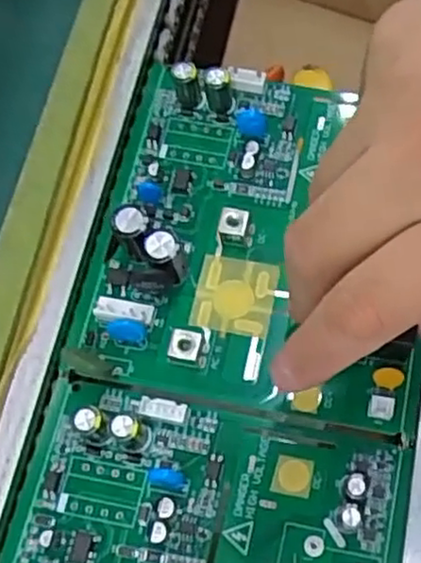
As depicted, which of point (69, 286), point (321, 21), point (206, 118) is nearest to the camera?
point (69, 286)

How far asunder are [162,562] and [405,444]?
0.285ft

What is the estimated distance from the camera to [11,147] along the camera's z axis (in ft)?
0.97

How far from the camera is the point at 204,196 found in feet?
0.86

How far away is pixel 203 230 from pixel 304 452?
8.9cm

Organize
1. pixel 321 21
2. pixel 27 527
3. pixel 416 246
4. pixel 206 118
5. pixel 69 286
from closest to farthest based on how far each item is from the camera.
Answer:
pixel 416 246 → pixel 27 527 → pixel 69 286 → pixel 206 118 → pixel 321 21

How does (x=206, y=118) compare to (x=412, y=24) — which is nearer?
(x=412, y=24)

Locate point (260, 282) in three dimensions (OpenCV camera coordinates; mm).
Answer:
(18, 1, 247)

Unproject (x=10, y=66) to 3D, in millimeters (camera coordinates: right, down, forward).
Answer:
(-79, -86, 297)

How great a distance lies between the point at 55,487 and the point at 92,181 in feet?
0.36

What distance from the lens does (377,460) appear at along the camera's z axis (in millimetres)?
219

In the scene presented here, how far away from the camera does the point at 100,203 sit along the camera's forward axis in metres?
0.27

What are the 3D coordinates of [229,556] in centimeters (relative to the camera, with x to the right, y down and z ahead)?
(0.6, 8.7, 21.4)

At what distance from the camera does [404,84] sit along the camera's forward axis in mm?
156

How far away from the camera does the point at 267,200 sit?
260 millimetres

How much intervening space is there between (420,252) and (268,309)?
3.75 inches

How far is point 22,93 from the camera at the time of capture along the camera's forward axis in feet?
0.97

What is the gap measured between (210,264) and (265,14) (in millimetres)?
246

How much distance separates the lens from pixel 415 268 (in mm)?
155

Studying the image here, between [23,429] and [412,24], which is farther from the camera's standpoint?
[23,429]

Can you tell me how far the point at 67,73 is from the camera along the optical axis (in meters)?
0.27

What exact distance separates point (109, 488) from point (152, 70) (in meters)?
0.17

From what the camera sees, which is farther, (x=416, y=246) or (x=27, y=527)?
(x=27, y=527)
